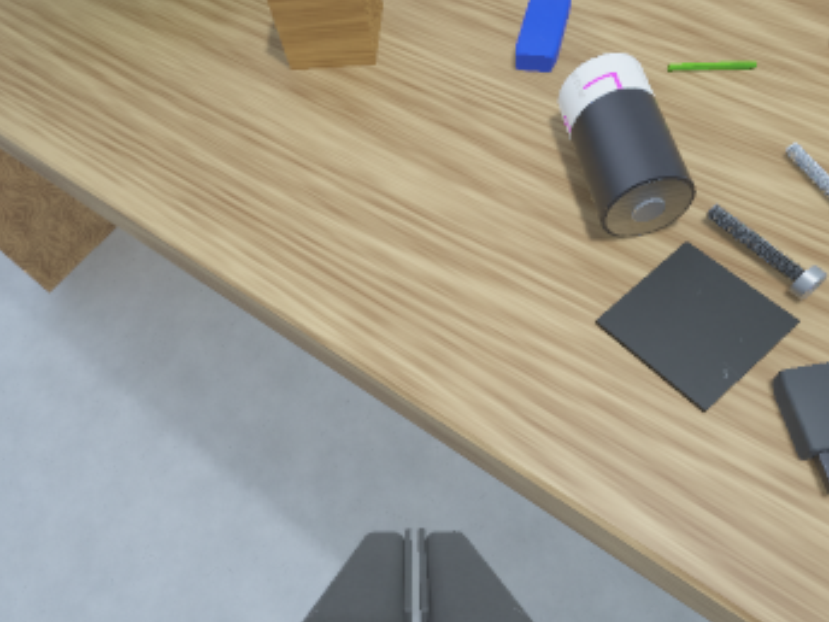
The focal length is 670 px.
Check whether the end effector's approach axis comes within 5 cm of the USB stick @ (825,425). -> No.
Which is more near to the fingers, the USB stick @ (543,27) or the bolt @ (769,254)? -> The bolt.
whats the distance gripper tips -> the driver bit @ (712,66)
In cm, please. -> 26.9 cm.
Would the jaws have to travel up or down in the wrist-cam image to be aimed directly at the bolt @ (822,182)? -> Up.
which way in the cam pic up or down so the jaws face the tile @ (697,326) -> Up.
